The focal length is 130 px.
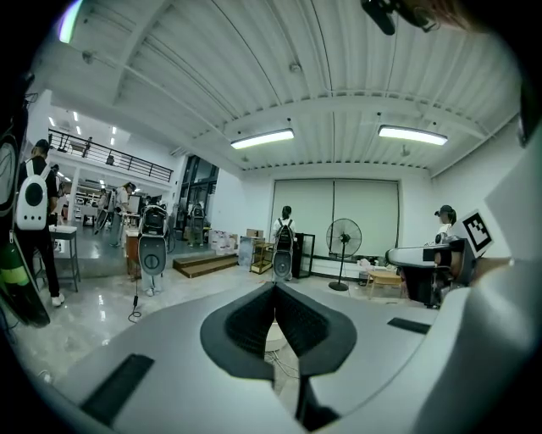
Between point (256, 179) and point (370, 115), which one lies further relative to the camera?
point (256, 179)

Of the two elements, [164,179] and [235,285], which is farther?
[164,179]

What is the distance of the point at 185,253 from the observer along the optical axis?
2.646 metres

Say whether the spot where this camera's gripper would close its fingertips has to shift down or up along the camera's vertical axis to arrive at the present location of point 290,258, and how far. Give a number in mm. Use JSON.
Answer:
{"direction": "down", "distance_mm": 677}

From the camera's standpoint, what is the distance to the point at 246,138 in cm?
200.8

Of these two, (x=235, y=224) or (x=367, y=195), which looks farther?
(x=235, y=224)

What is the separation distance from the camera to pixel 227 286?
2078mm

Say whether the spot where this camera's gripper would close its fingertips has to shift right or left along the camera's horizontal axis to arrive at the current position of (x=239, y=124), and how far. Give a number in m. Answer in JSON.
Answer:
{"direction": "left", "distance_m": 0.634}

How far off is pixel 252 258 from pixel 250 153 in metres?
2.674

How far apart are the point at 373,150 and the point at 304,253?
2.809 metres

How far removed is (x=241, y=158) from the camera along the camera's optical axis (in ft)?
8.780

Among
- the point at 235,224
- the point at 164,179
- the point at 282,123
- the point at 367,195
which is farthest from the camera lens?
the point at 164,179

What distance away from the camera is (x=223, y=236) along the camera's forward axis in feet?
11.775

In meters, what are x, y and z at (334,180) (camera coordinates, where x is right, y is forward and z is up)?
(1.653, 3.280, 1.076)

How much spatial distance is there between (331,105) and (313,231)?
281.3cm

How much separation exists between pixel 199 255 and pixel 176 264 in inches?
27.14

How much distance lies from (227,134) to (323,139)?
195.5 cm

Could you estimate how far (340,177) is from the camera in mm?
3068

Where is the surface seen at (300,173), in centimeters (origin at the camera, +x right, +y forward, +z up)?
(72.9, 345.0, 128.4)

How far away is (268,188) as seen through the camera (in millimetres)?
3842

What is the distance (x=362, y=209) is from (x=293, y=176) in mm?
2069

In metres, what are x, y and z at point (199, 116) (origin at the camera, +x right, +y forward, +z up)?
(-1.229, 1.600, 1.687)

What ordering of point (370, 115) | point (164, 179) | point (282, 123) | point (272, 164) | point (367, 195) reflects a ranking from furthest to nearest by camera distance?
point (164, 179) > point (272, 164) > point (367, 195) > point (282, 123) > point (370, 115)

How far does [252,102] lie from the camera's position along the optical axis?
59.27 inches

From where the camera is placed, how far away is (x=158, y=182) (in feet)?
17.303

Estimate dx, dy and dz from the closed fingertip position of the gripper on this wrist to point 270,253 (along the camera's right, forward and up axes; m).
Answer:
(-0.110, 3.409, -0.926)

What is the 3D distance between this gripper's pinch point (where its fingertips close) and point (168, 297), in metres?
2.155
